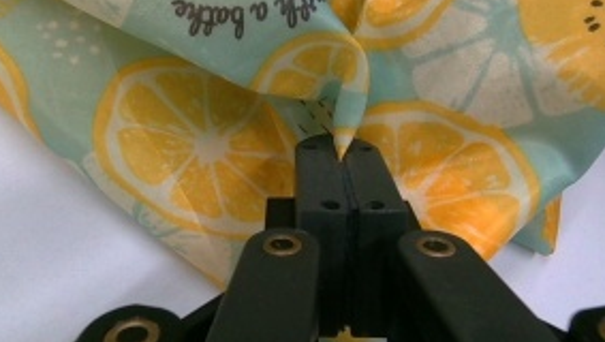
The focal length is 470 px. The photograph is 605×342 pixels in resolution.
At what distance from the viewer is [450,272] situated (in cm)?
6.6

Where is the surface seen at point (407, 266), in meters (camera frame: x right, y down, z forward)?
(0.016, 0.014, 0.069)

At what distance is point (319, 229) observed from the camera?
82 millimetres

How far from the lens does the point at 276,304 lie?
0.199 feet

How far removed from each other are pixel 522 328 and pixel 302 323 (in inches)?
1.05

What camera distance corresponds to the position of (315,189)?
3.50 inches

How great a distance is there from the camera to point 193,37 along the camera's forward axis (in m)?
0.105

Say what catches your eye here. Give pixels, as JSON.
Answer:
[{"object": "bag", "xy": [345, 140]}]

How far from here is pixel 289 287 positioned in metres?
0.064

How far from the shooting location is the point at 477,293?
6.2 cm

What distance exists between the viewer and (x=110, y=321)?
0.060 metres

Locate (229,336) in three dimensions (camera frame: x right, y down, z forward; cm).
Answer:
(-0.9, 2.0, 5.5)
